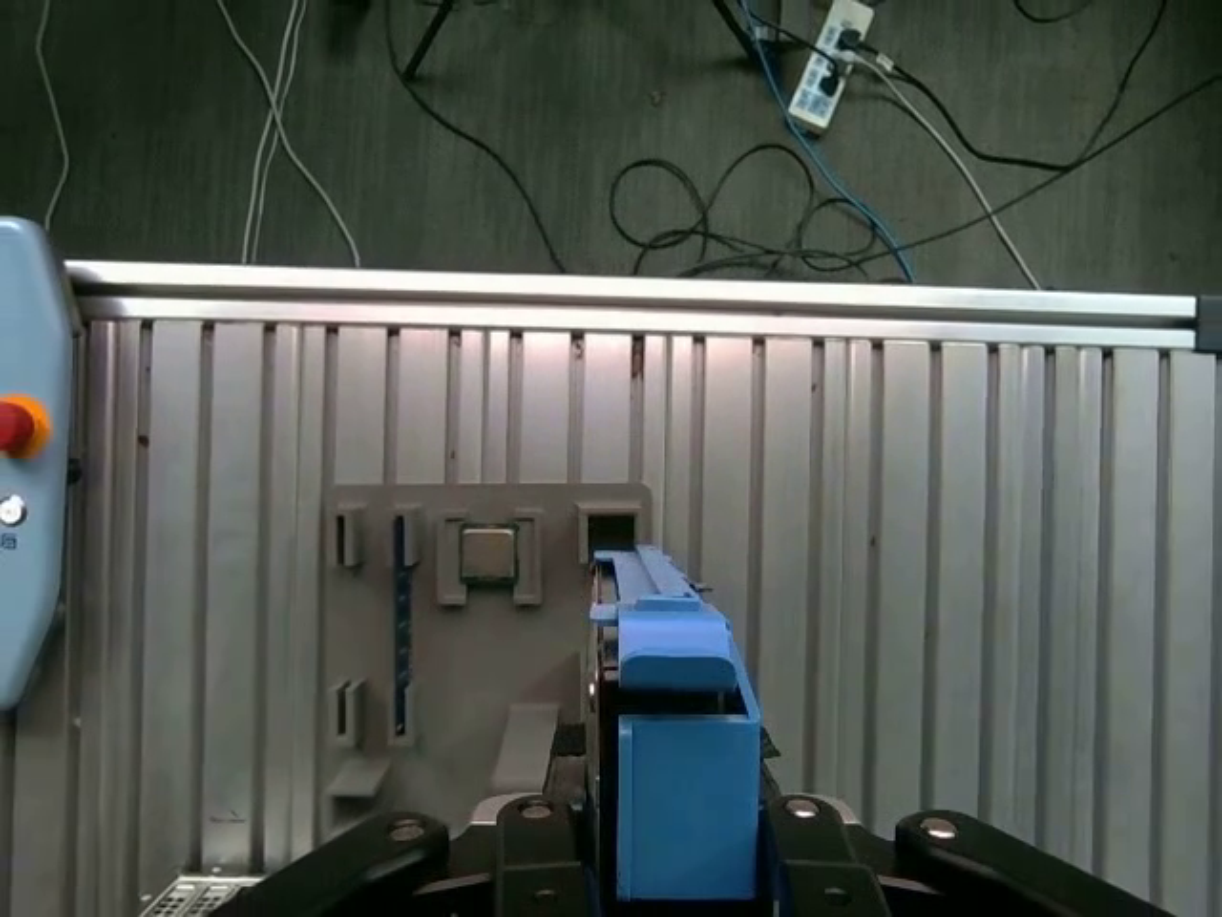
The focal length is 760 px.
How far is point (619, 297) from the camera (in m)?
0.50
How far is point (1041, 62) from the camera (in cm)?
138.2
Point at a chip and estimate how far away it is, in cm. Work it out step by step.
Location: (489, 554)
Edge pixels: (487, 526), (487, 585)
Apparent size = 585 - 526 = 59 px
True size ≈ 3.7 cm
Depth = focal length * true size / apparent size = 760 * 3.7 / 59 = 47.7 cm
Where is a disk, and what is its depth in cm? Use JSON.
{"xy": [678, 765], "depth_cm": 11.3}
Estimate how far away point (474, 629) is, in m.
0.49
